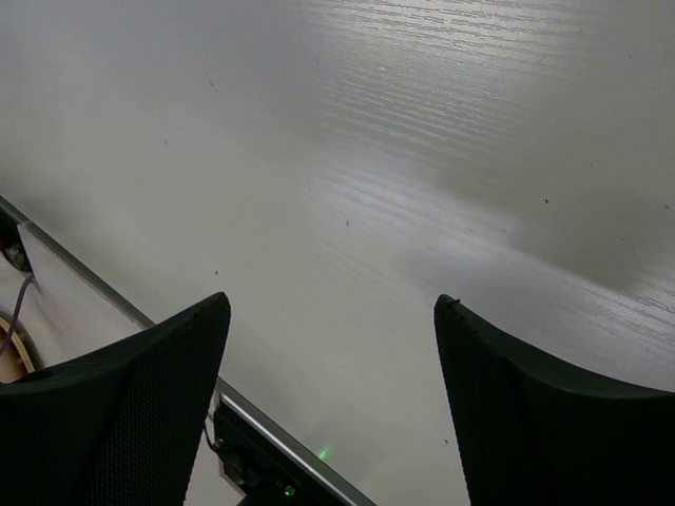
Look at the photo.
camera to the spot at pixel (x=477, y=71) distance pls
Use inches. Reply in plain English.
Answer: About 6.0 inches.
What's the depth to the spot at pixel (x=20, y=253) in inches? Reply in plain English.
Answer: About 23.2 inches.
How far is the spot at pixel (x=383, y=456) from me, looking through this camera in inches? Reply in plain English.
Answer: Maybe 10.3 inches.
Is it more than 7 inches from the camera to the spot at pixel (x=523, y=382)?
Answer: No
